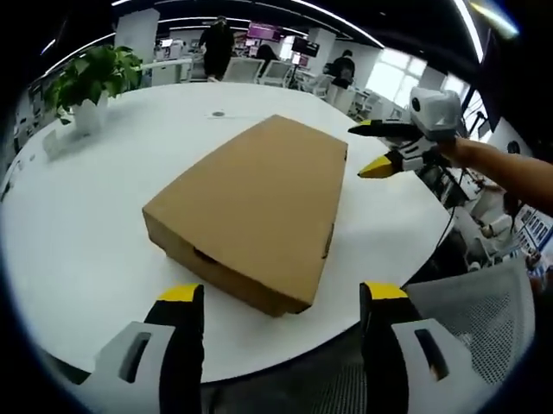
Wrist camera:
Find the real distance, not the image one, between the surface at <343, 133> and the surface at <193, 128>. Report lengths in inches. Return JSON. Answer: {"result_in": 20.5}
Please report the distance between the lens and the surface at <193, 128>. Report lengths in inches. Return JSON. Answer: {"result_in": 15.8}
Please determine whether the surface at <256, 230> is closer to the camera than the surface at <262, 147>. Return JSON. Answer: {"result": true}
